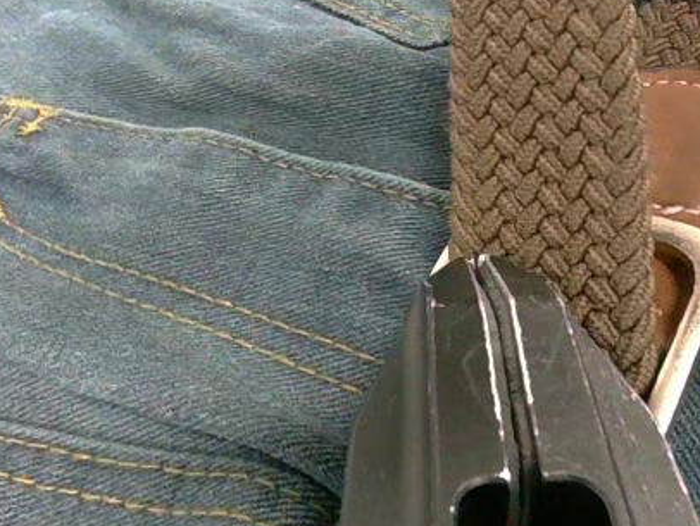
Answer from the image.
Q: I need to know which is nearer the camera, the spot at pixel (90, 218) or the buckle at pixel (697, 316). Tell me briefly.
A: The buckle at pixel (697, 316) is nearer the lens.
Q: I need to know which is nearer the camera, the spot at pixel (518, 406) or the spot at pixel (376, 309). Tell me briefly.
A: The spot at pixel (518, 406) is nearer the lens.
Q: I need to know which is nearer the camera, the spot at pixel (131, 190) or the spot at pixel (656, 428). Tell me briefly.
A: The spot at pixel (656, 428) is nearer the lens.
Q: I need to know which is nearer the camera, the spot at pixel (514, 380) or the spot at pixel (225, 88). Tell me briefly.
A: The spot at pixel (514, 380) is nearer the lens.
